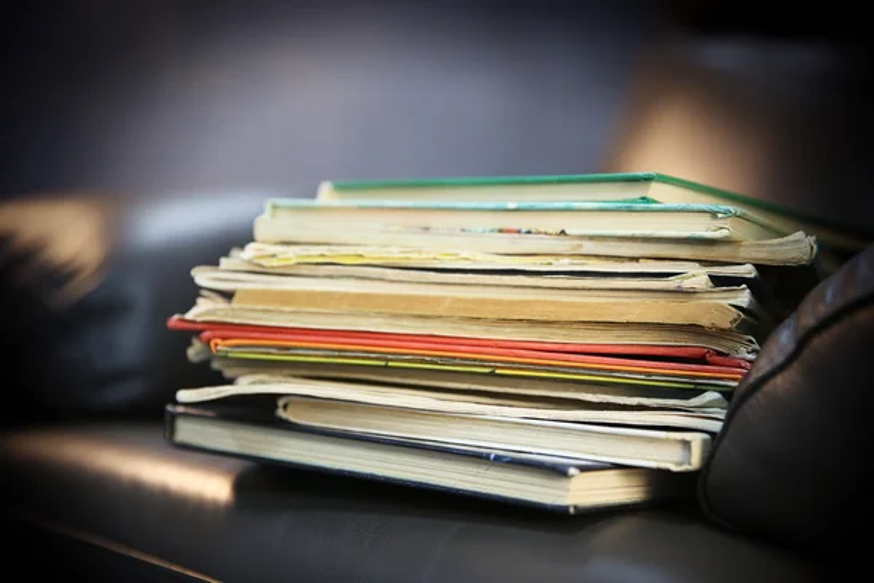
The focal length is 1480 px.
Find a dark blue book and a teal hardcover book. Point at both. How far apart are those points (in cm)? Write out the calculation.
Dark blue book: at (423, 461), depth ≈ 68.2 cm
Teal hardcover book: at (596, 194), depth ≈ 73.2 cm
Offset in the image plane ≈ 15.2 cm
Depth offset = 73.2 − 68.2 = 5.0 cm
Distance = √(offset in the image plane² + depth offset²) = √(15.2² + 5.0²) = 16.0 cm
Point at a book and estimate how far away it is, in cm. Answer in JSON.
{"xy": [447, 341], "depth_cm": 71.4}
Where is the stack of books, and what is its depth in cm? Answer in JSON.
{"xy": [493, 330], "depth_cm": 71.4}
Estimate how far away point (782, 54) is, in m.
0.958
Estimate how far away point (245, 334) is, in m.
0.760
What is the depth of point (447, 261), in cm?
72.5
